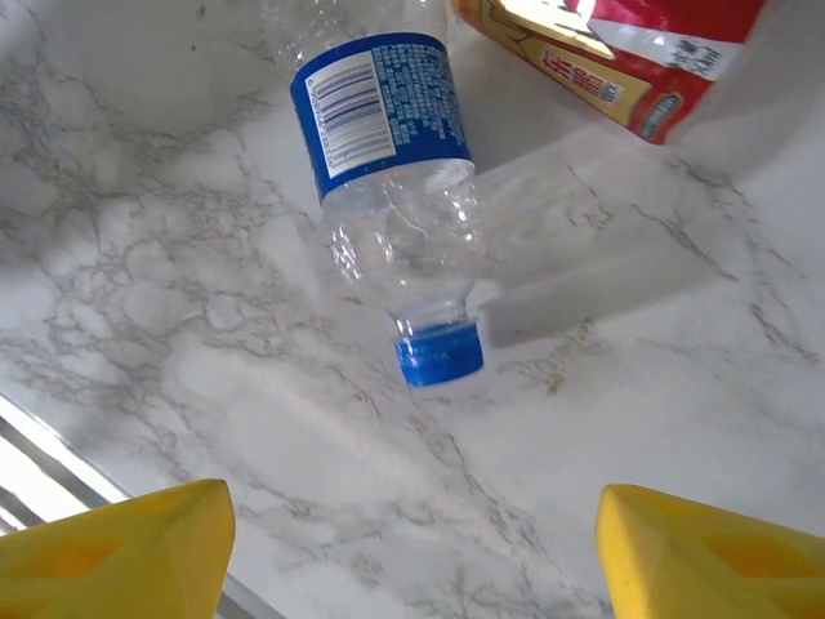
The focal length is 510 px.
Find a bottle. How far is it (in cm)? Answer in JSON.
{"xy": [374, 90], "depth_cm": 15.5}
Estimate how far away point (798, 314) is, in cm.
18.1
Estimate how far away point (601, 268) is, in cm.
19.5
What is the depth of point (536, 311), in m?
0.200
